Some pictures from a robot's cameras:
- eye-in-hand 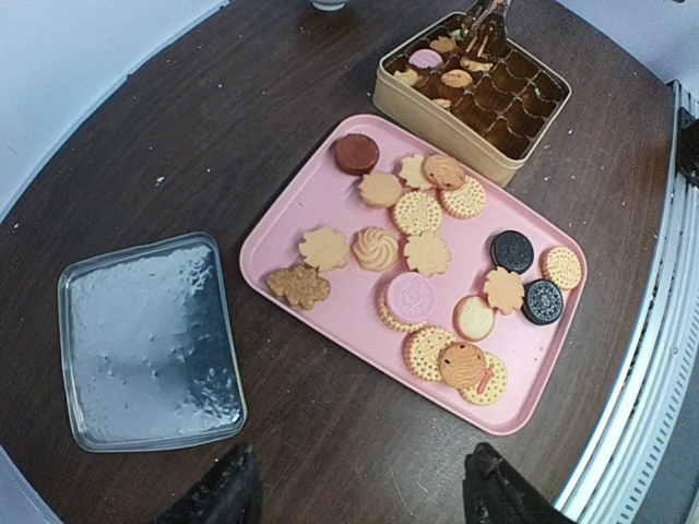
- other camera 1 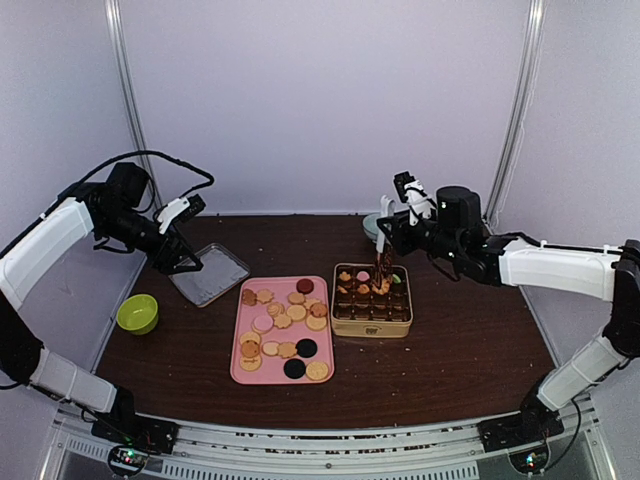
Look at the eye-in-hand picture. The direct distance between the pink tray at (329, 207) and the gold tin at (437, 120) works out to 5.5 inches.
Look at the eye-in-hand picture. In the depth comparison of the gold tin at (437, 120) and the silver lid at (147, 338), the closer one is the silver lid.
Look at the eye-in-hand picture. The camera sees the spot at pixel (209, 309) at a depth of 12.2 inches.
